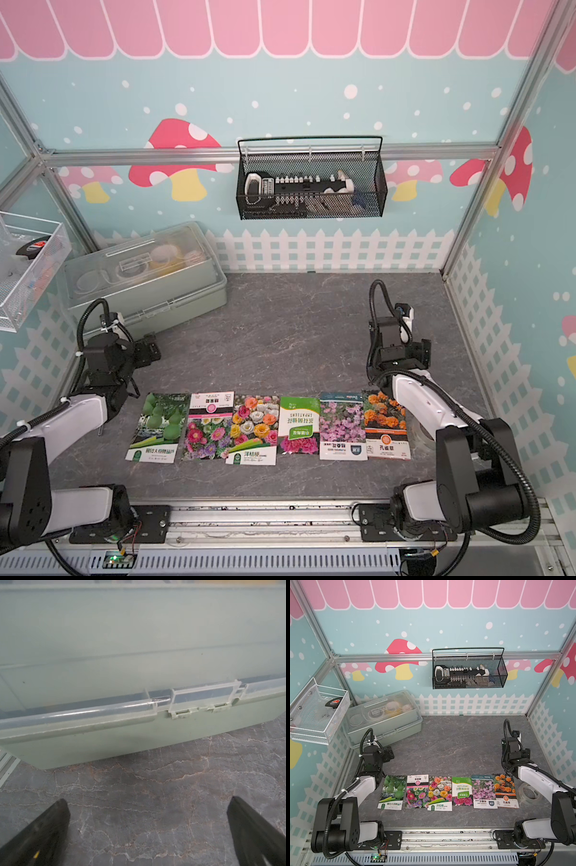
Q1. how far left-right is the green box located at (139, 738) relative to the hand
[centimeters] No need to be exact.
A1. 1 centimetre left

Q2. What's the depth to the green box located at (139, 738)?
(A) 11 centimetres
(B) 20 centimetres
A2. B

